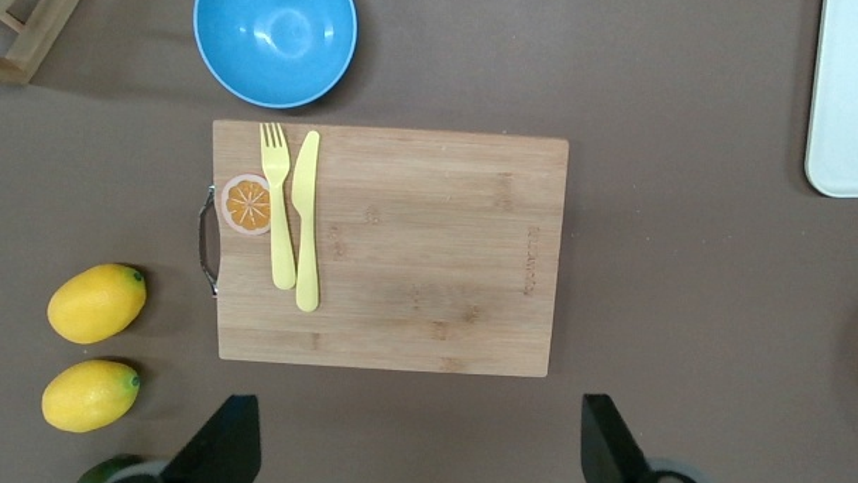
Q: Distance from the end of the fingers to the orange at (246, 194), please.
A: 39.6 cm
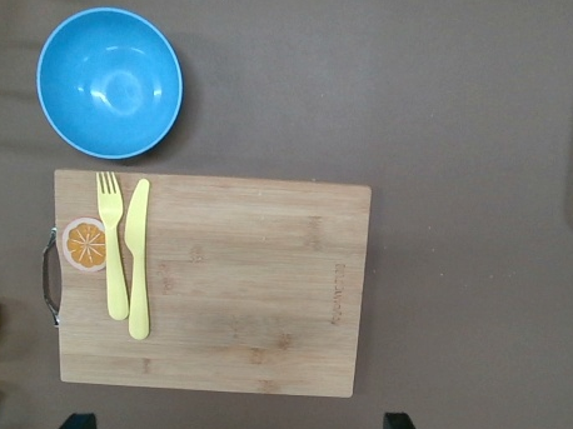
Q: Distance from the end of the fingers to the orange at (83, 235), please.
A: 39.5 cm
